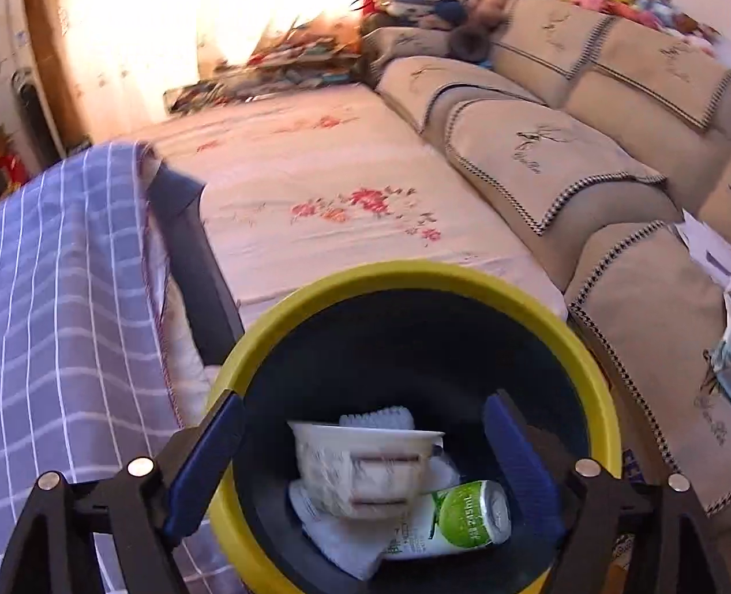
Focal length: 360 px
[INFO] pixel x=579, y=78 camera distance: 109 centimetres
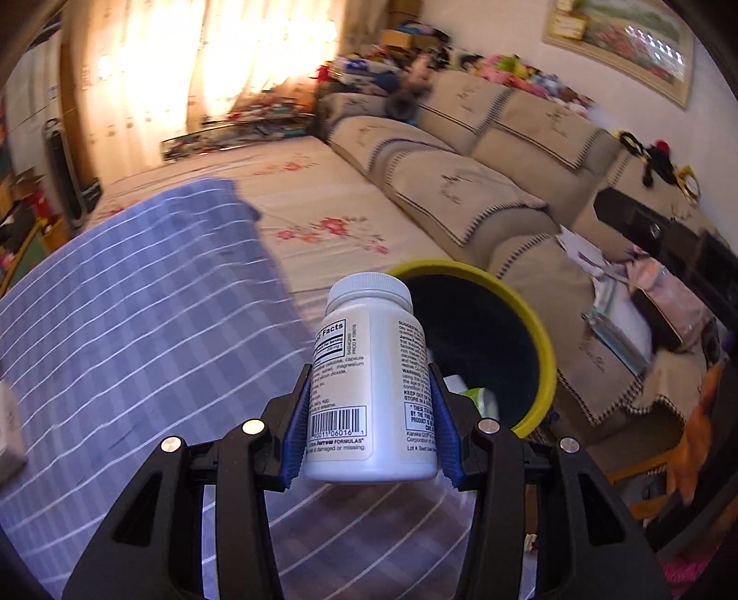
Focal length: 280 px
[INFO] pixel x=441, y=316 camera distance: 39 centimetres
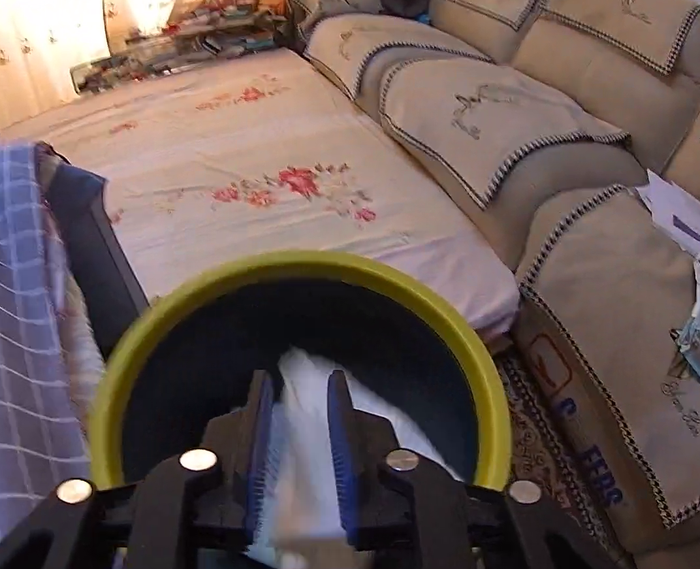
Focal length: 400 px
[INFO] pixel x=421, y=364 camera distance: 26 centimetres
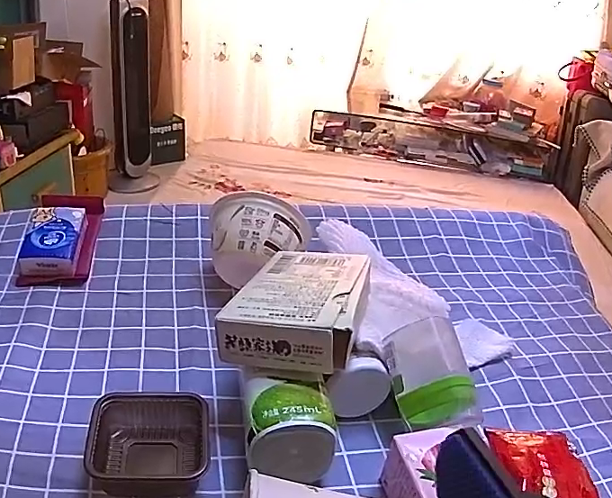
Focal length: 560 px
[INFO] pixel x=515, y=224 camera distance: 65 centimetres
